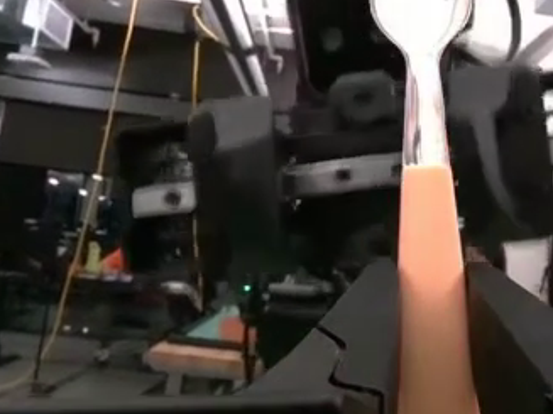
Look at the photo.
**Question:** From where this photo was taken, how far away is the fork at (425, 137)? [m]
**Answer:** Approximately 0.111 m.

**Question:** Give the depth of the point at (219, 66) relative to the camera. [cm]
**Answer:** Around 499.0 cm.

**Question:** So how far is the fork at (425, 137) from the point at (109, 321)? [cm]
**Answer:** It's about 463.0 cm.

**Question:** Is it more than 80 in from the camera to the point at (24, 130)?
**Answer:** Yes

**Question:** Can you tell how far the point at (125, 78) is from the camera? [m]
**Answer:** Somewhere near 5.003 m.

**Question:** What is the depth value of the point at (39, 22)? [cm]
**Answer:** 449.3 cm, roughly.

